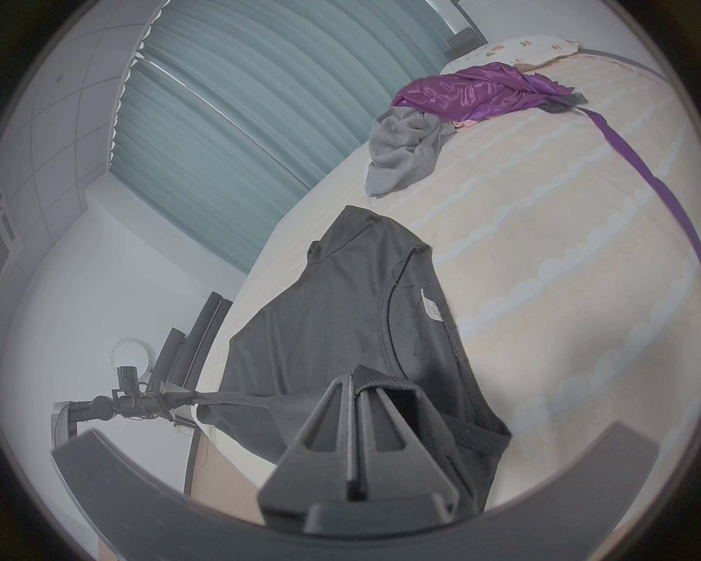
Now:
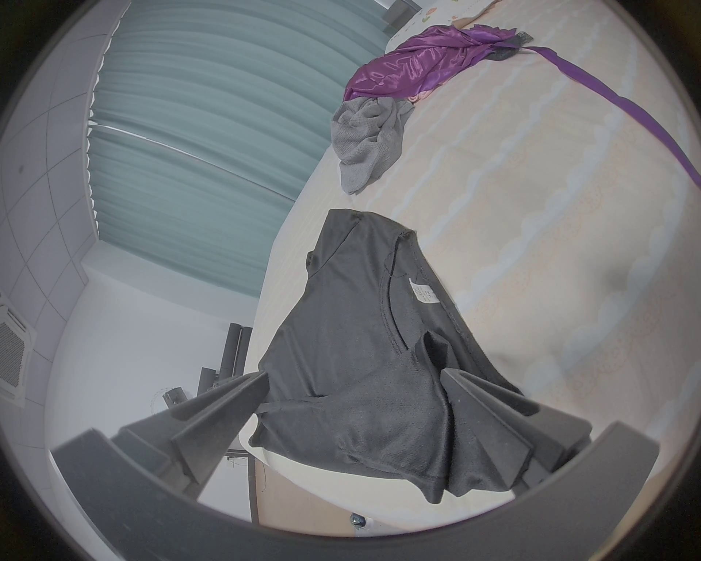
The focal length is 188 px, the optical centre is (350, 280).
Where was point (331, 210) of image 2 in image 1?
[348, 206]
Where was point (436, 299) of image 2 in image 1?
[440, 317]
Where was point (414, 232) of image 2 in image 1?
[430, 248]
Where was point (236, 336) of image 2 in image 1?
[214, 305]
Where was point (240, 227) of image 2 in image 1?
[249, 200]
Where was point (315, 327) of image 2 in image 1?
[302, 317]
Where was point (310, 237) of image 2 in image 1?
[318, 227]
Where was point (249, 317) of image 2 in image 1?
[232, 291]
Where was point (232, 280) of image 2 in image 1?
[226, 250]
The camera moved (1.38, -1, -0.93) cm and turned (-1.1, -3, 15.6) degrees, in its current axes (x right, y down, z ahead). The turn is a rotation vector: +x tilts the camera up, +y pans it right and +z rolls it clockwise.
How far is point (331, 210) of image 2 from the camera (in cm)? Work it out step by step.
Match in image 1: (348, 206)
Lens distortion: small
With the camera's turn undone = (348, 206) rotated by (1.1, 3, -15.6) degrees = (337, 204)
Parallax in x = 337 - 331 = 6 px, too small to triangulate
Estimated depth ≈ 38.1 cm
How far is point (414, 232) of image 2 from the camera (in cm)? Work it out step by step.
Match in image 1: (430, 248)
Lens distortion: small
With the camera's turn undone = (430, 248) rotated by (1.1, 3, -15.6) degrees = (430, 221)
Parallax in x = 430 - 414 = 16 px
Pixels from centre = 430 - 350 = 80 px
Depth = (focal length × move right - pixels from centre × move ahead) / parallax = (188 × 1.38 - 80 × (-0.93)) / 16 = (259.44 - (-74.4)) / 16 = 333.84 / 16 = 20.9 cm
